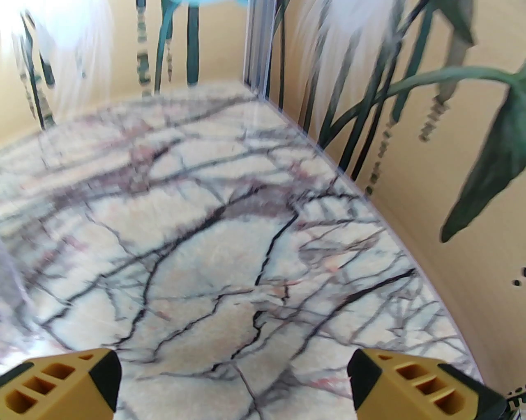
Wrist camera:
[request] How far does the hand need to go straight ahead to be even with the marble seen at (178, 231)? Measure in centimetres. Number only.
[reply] 15.0
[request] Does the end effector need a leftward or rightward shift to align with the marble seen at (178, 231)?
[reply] left
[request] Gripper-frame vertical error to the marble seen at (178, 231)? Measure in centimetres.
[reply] down 4.1
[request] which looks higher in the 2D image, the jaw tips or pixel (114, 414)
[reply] the jaw tips
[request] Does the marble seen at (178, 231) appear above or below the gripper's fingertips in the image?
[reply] above
